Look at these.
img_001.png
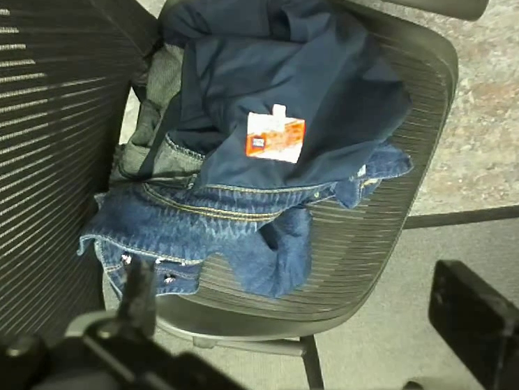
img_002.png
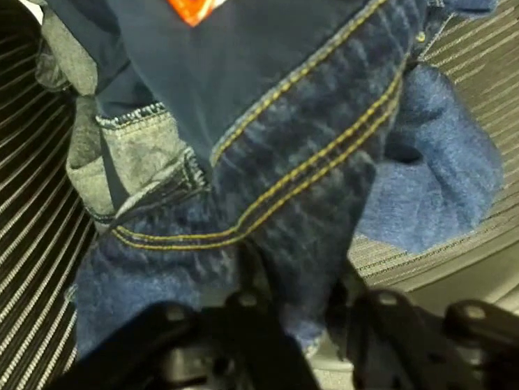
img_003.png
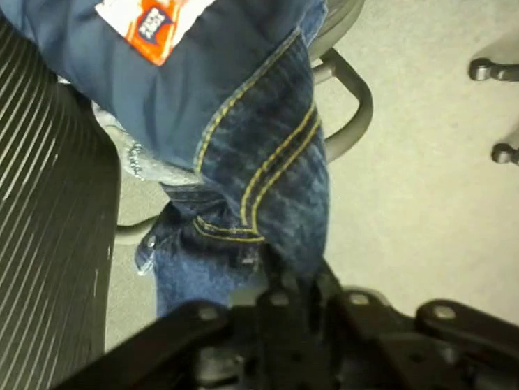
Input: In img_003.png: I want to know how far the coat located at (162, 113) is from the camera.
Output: About 15.4 centimeters.
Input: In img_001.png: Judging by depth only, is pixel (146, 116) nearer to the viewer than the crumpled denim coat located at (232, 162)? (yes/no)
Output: no
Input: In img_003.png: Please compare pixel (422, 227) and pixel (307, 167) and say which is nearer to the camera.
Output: Looks like pixel (307, 167).
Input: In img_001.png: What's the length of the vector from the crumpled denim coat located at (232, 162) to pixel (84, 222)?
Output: 21.0 centimeters or so.
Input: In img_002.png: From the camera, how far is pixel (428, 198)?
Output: The camera is 38.0 centimeters from pixel (428, 198).
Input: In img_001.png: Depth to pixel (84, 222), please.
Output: Estimated at 53.3 centimeters.
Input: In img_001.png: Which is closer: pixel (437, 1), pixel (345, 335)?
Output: pixel (437, 1)
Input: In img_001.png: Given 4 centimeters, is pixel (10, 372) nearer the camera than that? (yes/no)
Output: no
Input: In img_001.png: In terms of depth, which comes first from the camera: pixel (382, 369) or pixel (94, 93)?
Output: Should be pixel (94, 93).
